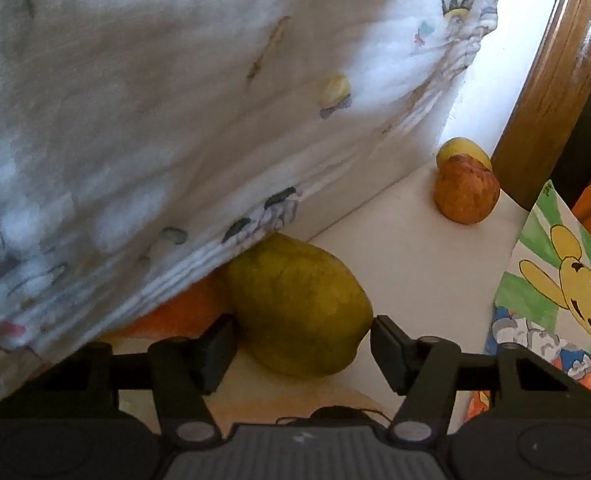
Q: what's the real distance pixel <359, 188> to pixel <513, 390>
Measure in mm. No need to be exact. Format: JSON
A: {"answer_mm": 217}
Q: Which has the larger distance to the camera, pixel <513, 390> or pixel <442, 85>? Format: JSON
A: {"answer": "pixel <442, 85>"}
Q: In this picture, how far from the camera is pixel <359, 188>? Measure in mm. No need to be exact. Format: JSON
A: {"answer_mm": 271}
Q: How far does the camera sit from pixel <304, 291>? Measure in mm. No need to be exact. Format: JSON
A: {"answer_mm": 129}
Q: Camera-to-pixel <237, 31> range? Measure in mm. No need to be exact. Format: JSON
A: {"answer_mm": 61}
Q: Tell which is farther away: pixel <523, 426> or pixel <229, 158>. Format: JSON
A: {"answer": "pixel <229, 158>"}
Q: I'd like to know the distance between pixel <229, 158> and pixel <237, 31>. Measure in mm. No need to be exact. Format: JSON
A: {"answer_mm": 46}
